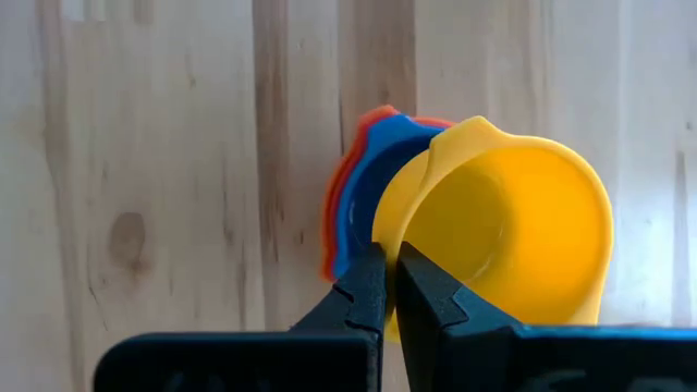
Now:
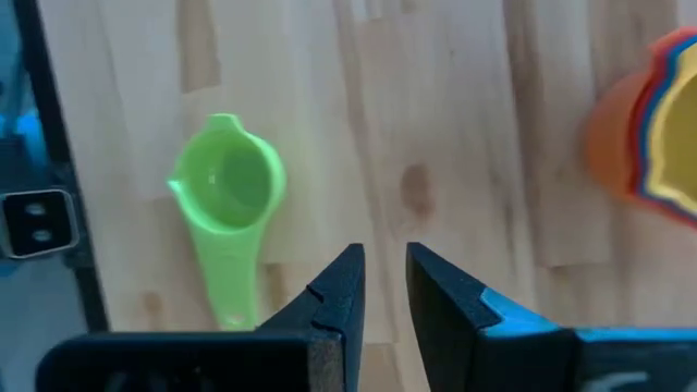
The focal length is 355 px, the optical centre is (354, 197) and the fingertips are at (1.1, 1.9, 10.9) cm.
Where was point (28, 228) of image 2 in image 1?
out of view
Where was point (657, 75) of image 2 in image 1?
[356, 147]
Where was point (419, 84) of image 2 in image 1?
[147, 111]
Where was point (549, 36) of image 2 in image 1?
[300, 83]
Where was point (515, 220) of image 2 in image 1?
[249, 283]
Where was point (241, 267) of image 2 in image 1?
out of view
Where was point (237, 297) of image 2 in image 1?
out of view
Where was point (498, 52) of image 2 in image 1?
[245, 90]
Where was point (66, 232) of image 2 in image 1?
out of view
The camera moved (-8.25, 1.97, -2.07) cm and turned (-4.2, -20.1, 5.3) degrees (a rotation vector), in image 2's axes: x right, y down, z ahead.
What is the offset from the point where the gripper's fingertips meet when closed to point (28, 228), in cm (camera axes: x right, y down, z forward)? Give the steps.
Same point in image 1: out of view, so can't triangulate
Depth ≈ 23.3 cm
Right of the camera ≈ -21.7 cm
Down from the camera ≈ 2.1 cm
Offset = (right, down, depth) - fingertips = (-21.7, 2.1, 23.3) - (1.1, 1.9, 10.9) = (-22.8, 0.2, 12.4) cm
Is that point where the fingertips would close? no
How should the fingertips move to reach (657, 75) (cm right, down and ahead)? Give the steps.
Same point in image 1: (356, 147)
Lens distortion: small
With the camera's turn undone = (356, 147) rotated by (4.2, 20.1, -5.3) degrees = (481, 110)
Parallax in x = 481 - 657 = -176 px
Pixels from centre = 481 - 354 = 127 px
Depth = (focal length × move right - pixels from centre × move ahead) / parallax = (355 × (-8.25) - 127 × (-2.07)) / (-176) = (-2928.75 - (-262.89)) / (-176) = -2665.86 / (-176) = 15.1 cm
Right of the camera ≈ 13.1 cm
Down from the camera ≈ -5.3 cm
Offset = (right, down, depth) - fingertips = (13.1, -5.3, 15.1) - (1.1, 1.9, 10.9) = (12.0, -7.2, 4.2) cm
Is that point where the fingertips would close? no
